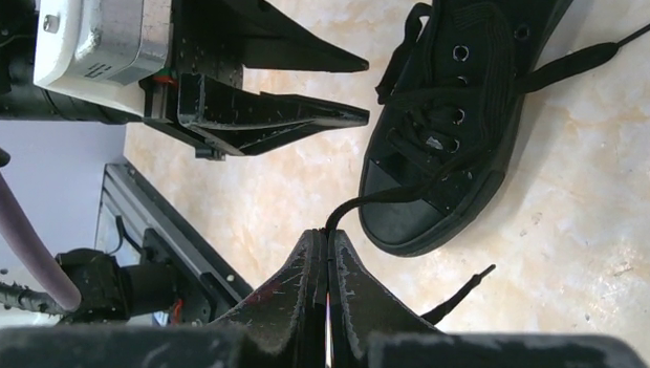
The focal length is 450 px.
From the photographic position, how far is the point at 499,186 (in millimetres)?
266

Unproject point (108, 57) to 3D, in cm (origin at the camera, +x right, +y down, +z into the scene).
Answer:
(-7.0, -4.1, 14.7)

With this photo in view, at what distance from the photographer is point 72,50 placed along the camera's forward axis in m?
0.144

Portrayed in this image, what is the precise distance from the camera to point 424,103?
25.6cm

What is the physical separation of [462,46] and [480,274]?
0.141 meters

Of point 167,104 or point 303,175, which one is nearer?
point 167,104

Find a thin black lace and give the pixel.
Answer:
(397, 191)

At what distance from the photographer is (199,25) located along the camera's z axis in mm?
203

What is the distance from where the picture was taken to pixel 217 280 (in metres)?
0.522

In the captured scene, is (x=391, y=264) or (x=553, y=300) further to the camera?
(x=391, y=264)

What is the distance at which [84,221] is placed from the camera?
812mm

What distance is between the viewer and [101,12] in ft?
0.438

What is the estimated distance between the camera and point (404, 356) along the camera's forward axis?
0.032m

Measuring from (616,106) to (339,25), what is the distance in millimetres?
220

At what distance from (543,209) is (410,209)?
0.076 m

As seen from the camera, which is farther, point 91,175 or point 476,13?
point 91,175

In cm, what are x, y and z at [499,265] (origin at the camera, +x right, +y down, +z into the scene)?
(10.7, 5.0, 27.5)

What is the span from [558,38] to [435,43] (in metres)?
0.072
